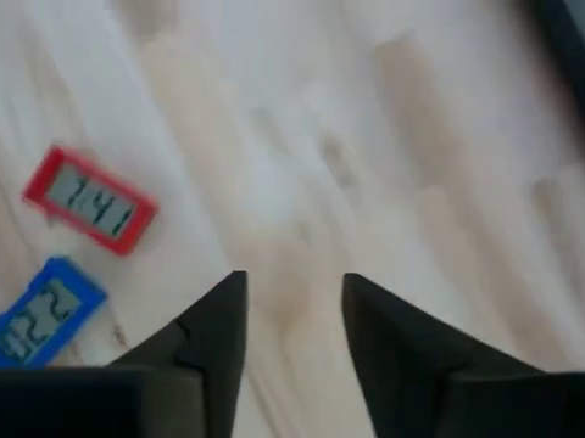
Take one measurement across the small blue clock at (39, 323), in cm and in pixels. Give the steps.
Actual size ≈ 3.2 cm
Opposite edges: (17, 302), (63, 345)
Apparent size = √((63 - 17)² + (345 - 302)²) = 63 px
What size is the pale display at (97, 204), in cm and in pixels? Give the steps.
Actual size ≈ 4.5 cm
Opposite edges: (55, 179), (127, 223)
Apparent size = √((127 - 55)² + (223 - 179)²) = 84 px
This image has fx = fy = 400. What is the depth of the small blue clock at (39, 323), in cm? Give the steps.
Distance from the camera = focal length × actual size / apparent size = 400 × 3.2 / 63 = 20.3 cm
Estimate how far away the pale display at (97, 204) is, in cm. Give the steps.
Distance from the camera = focal length × actual size / apparent size = 400 × 4.5 / 84 = 21.4 cm
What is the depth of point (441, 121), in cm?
22.8
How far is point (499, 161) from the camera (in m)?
0.228
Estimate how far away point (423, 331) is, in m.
0.071
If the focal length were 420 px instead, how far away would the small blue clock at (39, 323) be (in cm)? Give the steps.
Distance from the camera = focal length × actual size / apparent size = 420 × 3.2 / 63 = 21.3 cm
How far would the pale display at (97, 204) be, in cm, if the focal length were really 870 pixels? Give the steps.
Distance from the camera = focal length × actual size / apparent size = 870 × 4.5 / 84 = 46.6 cm
